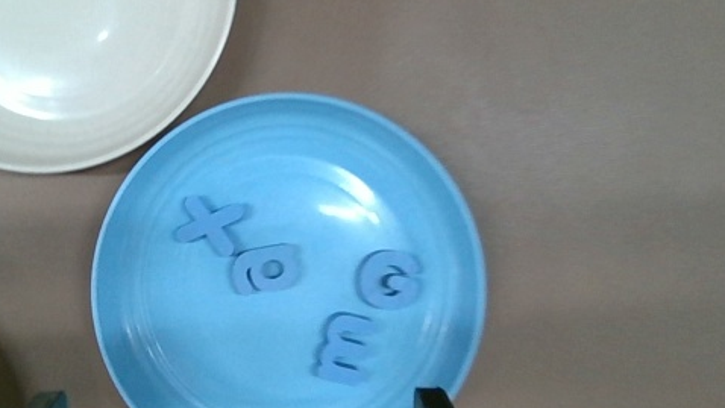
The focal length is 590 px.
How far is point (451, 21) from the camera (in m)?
0.328
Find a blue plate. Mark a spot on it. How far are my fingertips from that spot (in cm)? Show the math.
Where the fingertips would meet: at (241, 398), depth ≈ 16.4 cm
Blue plate: at (288, 281), depth ≈ 31.3 cm
Forward = object depth - fingertip depth = 31.3 - 16.4 = 14.9 cm
Right of the fingertips ≈ 1.5 cm
Down from the fingertips ≈ -0.8 cm
Distance = √(forward² + right² + down²) = √(14.9² + 1.5² + (-0.8)²) = 15.0 cm
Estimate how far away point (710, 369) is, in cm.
32.4
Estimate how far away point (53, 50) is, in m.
0.325
